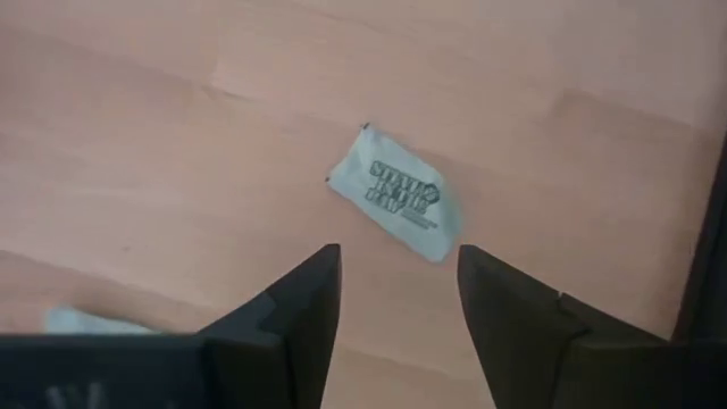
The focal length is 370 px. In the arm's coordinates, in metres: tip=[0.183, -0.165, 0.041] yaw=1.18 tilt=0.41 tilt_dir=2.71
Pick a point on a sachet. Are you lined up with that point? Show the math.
Sachet: at (398, 195)
Where the gripper would land: (385, 255)
Error right in the picture ~ 0.005 m
Error up in the picture ~ 0.026 m
Picture right, in the arm's axes = (cos(yaw), sin(yaw)) = (cos(1.18), sin(1.18)) = (0.381, 0.925)
Picture up, in the arm's axes = (-sin(yaw), cos(yaw)) = (-0.925, 0.381)
Move = error right * picture right + error up * picture up = 0.005 * (0.381, 0.925) + 0.026 * (-0.925, 0.381) = (-0.022, 0.015) m
New position = tip + move = (0.183, -0.165) + (-0.022, 0.015) = (0.161, -0.150) m
Distance to move = sqrt((-0.022)**2 + 0.015**2) = 0.027 m
Lined up (within 0.02 m)? 0.027 >= 0.02, so no
